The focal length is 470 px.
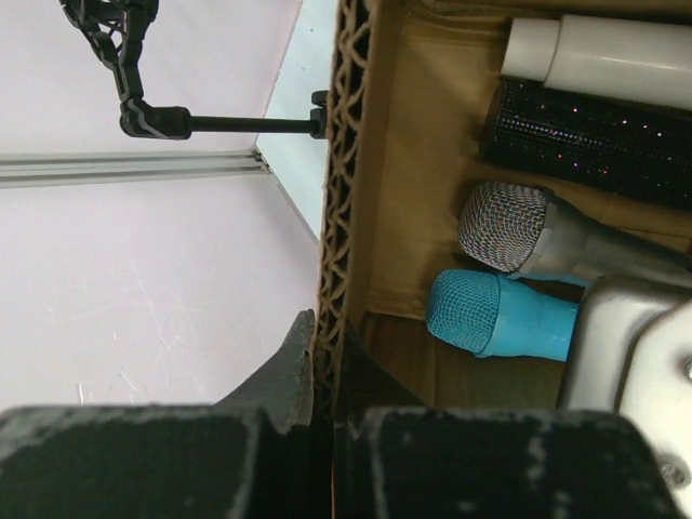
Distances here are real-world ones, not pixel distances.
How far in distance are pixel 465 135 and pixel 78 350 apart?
468 millimetres

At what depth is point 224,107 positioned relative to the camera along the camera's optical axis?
697mm

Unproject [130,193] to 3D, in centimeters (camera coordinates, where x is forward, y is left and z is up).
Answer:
(66.4, 31.4, 9.7)

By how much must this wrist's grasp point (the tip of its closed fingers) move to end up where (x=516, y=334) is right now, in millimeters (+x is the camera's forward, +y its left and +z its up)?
(51, -79, -13)

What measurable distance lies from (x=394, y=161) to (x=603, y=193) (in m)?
0.09

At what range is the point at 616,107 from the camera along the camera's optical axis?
7.38 inches

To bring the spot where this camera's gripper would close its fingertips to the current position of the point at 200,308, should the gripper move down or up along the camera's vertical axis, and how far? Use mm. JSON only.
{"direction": "down", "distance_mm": 44}

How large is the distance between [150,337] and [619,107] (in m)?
0.51

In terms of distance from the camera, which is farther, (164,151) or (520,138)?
(164,151)

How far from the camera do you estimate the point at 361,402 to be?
81 mm

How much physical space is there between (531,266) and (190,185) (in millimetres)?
636

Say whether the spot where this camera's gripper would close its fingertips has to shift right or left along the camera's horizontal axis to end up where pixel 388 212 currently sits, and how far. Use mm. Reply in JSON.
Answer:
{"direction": "right", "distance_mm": 26}

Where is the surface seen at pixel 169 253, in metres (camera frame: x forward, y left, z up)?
(0.624, 0.241, 0.008)

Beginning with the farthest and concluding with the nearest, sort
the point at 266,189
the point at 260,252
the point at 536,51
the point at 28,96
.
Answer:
the point at 266,189 > the point at 260,252 > the point at 28,96 > the point at 536,51

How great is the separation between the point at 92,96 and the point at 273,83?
0.839ft

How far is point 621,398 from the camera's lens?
92mm

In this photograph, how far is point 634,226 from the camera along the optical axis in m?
0.21

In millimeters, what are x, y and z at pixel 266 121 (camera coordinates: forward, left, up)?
(338, 58, 101)

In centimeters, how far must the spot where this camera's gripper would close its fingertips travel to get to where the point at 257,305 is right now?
49.8

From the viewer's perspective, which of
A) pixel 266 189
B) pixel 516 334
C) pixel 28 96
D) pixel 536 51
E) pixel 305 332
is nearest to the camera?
pixel 305 332

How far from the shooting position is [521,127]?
191mm

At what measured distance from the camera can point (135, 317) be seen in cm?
54.4

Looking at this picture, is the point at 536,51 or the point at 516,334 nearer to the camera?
the point at 536,51

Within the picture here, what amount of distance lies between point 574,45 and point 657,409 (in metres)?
0.14

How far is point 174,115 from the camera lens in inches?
11.21

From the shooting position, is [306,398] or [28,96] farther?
[28,96]

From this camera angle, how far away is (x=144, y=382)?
0.50m
